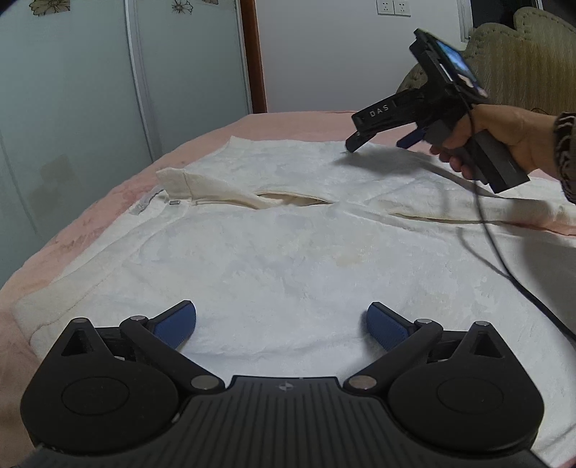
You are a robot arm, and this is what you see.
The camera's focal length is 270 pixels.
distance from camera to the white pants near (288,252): 0.21 m
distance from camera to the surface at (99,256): 0.22 m
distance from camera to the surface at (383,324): 0.13 m
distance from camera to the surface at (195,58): 0.89 m
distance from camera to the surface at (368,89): 1.19 m
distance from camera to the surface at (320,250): 0.21 m
